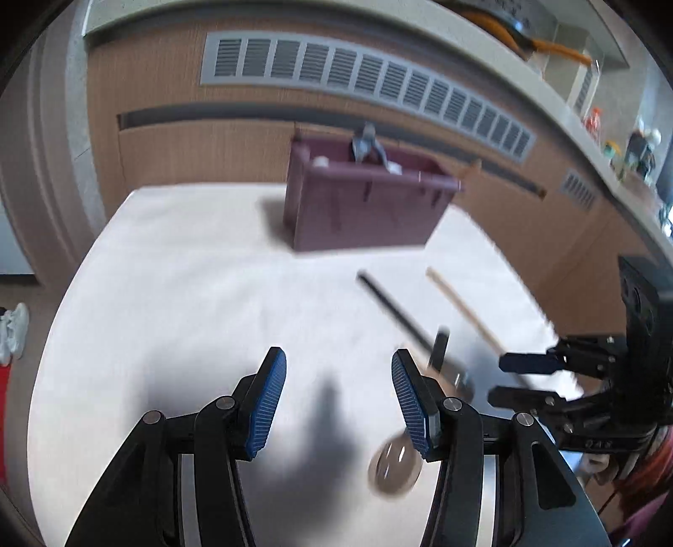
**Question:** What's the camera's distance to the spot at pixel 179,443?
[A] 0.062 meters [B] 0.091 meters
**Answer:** [A] 0.062 meters

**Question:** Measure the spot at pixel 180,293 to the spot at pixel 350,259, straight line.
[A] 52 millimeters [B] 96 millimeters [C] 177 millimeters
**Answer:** [C] 177 millimeters

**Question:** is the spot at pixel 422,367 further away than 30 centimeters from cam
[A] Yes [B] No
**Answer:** [B] No

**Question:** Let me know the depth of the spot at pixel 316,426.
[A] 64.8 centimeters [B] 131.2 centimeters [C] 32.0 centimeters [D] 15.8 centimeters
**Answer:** [D] 15.8 centimeters

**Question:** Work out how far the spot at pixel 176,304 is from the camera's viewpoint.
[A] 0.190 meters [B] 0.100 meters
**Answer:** [A] 0.190 meters

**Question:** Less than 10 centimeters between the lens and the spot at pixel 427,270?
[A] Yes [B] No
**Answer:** [B] No

